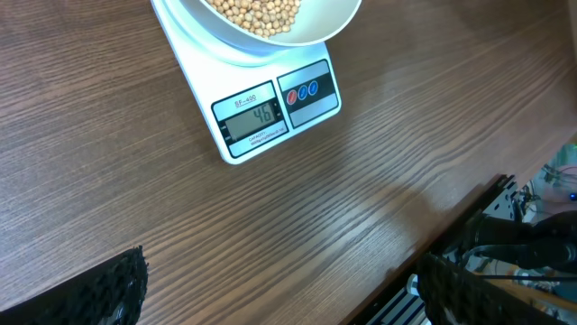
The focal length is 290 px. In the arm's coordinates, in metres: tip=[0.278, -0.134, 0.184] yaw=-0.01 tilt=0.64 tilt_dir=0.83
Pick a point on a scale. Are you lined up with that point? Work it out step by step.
Scale: at (267, 94)
Where the gripper would land, going straight down: (192, 199)
Error right in the image ~ 0.066 m
Error up in the image ~ 0.101 m
Image right, in the arm's axes = (cos(yaw), sin(yaw)) = (cos(-0.01), sin(-0.01)) = (1.000, -0.010)
Image up, in the arm's axes = (-sin(yaw), cos(yaw)) = (0.010, 1.000)
Move = error right * image right + error up * image up = 0.066 * (1.000, -0.010) + 0.101 * (0.010, 1.000) = (0.067, 0.100) m
Target = tip + move = (0.278, -0.134) + (0.067, 0.100) = (0.345, -0.034) m
Length of the move = sqrt(0.067**2 + 0.100**2) = 0.120 m
Lined up (within 0.02 m)? 0.120 >= 0.02, so no
